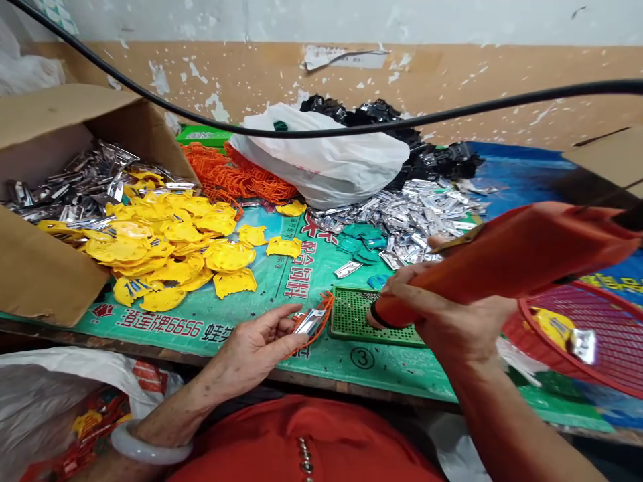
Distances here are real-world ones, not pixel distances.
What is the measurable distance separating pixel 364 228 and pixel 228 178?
0.331 m

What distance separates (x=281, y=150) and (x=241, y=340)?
16.15 inches

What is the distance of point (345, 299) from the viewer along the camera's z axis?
1.112ft

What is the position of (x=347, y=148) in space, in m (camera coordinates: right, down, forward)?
(0.041, -0.209, 0.380)

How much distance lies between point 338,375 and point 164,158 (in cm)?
60.4

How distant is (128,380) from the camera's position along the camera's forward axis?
212 millimetres

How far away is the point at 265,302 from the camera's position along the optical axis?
32.8 cm

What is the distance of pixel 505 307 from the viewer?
18.3cm

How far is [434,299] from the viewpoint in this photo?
168 mm

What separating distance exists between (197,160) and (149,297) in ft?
1.276

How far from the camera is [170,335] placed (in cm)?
26.5

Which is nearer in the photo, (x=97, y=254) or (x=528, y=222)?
(x=528, y=222)

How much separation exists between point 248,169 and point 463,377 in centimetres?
57.2

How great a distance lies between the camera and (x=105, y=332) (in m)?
0.252

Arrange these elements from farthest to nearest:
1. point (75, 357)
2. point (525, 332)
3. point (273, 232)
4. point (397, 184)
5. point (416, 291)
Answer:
point (397, 184), point (273, 232), point (525, 332), point (75, 357), point (416, 291)

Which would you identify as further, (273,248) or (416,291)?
(273,248)

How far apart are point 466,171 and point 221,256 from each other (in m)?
0.719

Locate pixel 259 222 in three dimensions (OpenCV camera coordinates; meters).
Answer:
(-0.144, -0.056, 0.467)

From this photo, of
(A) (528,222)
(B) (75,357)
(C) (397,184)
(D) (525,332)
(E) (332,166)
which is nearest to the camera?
(A) (528,222)

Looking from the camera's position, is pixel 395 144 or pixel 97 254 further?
pixel 395 144

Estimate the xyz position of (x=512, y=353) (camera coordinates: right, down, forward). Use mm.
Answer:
(231, 186, 303)

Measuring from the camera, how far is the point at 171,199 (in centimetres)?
40.2

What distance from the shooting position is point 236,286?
1.099ft
